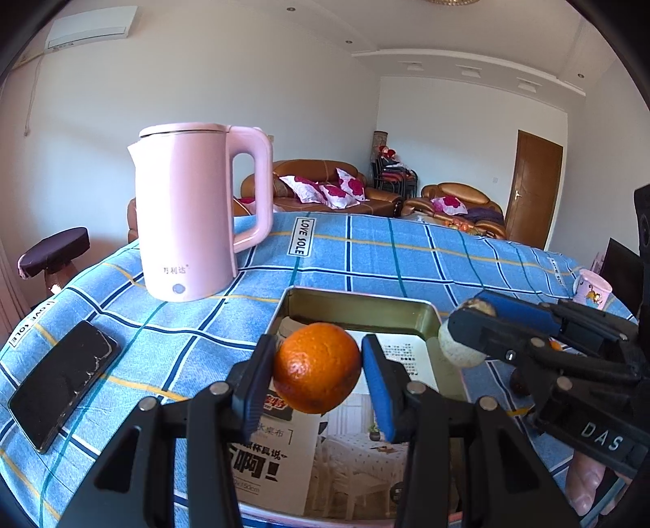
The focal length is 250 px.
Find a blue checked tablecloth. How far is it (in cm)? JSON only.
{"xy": [406, 260], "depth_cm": 39.0}
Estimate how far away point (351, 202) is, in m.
2.639
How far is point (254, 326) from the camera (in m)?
0.252
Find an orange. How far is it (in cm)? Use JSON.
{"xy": [317, 367], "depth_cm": 9.8}
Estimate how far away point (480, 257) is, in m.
0.410
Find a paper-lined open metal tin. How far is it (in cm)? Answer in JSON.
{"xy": [358, 296], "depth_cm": 24.1}
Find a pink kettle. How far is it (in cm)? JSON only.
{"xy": [187, 219], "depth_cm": 25.3}
